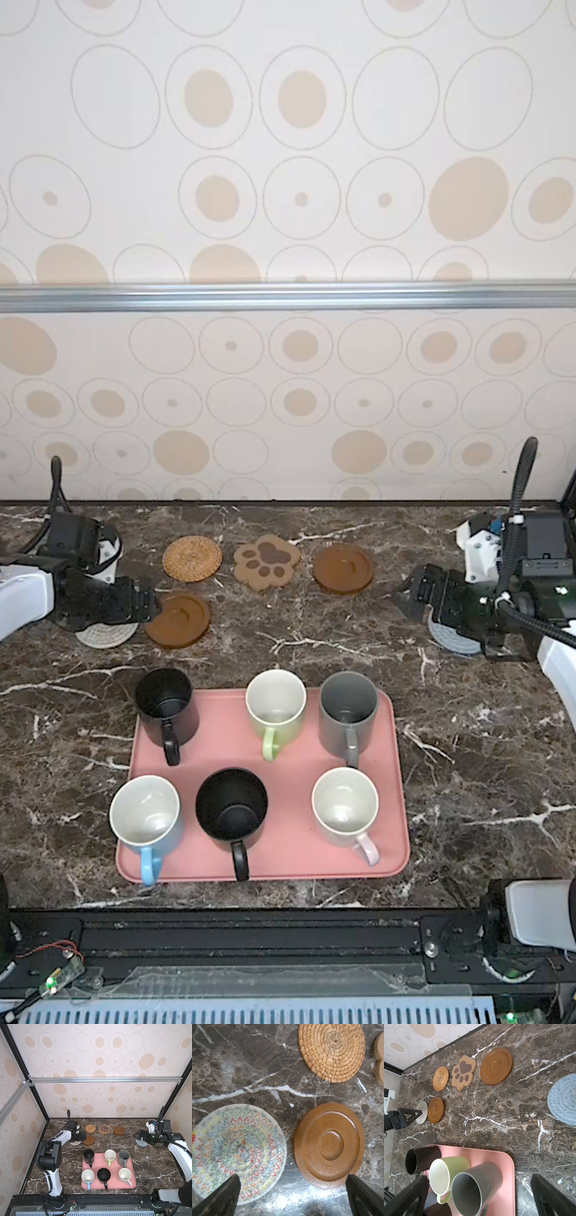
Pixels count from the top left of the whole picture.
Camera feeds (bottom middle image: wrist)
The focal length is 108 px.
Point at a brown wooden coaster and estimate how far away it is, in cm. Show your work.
Location: (329, 1145)
Endpoints: (301, 1173), (357, 1117)
Size in the image = sqrt((357 - 301)**2 + (1173 - 1117)**2) = 79 px
True size ~ 10.8 cm
Depth = focal length * true size / size in the image = 108 * 10.8 / 79 = 14.8 cm
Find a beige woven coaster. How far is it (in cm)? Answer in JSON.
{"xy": [332, 1054], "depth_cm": 15.1}
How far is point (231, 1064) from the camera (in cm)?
12.5
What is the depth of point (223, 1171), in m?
0.118
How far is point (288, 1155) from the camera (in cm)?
14.4
